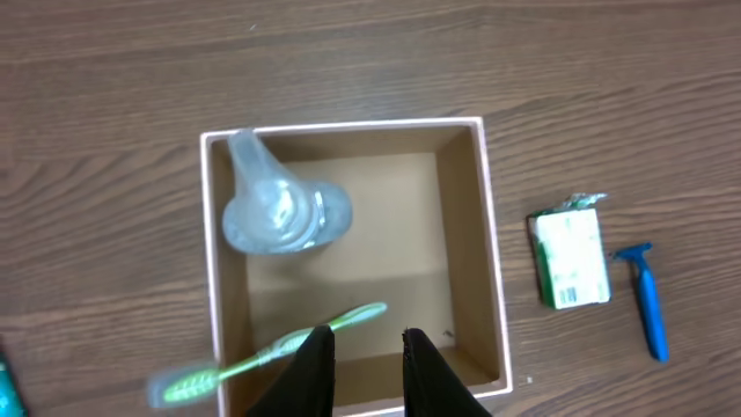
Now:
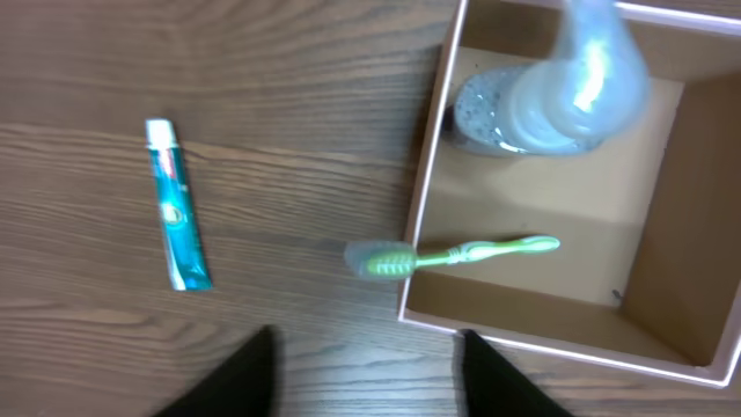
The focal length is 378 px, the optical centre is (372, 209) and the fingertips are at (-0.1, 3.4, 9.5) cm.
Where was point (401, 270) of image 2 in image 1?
[203, 389]
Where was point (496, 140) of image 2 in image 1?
[260, 248]
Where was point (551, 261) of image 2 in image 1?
[383, 323]
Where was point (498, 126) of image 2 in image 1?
[255, 239]
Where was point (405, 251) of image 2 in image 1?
[205, 369]
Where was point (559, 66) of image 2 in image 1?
[248, 200]
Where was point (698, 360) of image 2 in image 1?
[494, 376]
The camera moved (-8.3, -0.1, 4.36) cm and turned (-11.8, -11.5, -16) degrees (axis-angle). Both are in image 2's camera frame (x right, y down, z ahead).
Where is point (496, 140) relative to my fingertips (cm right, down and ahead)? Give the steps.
Same point in image 1: (260, 248)
Lens distortion: small
Corrected for the turn = (260, 248) rotated by (11.8, 11.5, 16) degrees = (342, 150)
Parallax in x = 342 - 496 = -154 px
Pixels from centre = 342 - 372 = -30 px
Depth = (focal length * move right - pixels from centre * move ahead) / parallax = (378 * (-8.3) - (-30) * 4.36) / (-154) = (-3137.4 - (-130.8)) / (-154) = -3006.6 / (-154) = 19.5 cm
Right of the camera = (x - centre x) * depth / focal length = (496 - 372) * 19.5 / 378 = 6.4 cm
Down from the camera = (y - centre y) * depth / focal length = (140 - 209) * 19.5 / 378 = -3.6 cm
Offset = (right, down, depth) - fingertips = (6.4, -3.6, 19.5) - (-0.1, 3.4, 9.5) = (6.5, -7.0, 10.0) cm
If I closed now, would that point be between the fingertips? no
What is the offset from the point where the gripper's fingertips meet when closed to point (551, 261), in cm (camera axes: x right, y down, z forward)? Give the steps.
Same point in image 1: (383, 323)
Lens distortion: small
Corrected for the turn = (383, 323) rotated by (11.8, 11.5, 16) degrees = (437, 253)
Parallax in x = 437 - 551 = -114 px
Pixels from centre = 437 - 372 = 65 px
Depth = (focal length * move right - pixels from centre * move ahead) / parallax = (378 * (-8.3) - 65 * 4.36) / (-114) = (-3137.4 - 283.4) / (-114) = -3420.8 / (-114) = 30.0 cm
Right of the camera: about 14.4 cm
Down from the camera: about 4.1 cm
Offset = (right, down, depth) - fingertips = (14.4, 4.1, 30.0) - (-0.1, 3.4, 9.5) = (14.5, 0.7, 20.5) cm
If I closed now, would that point be between the fingertips? no
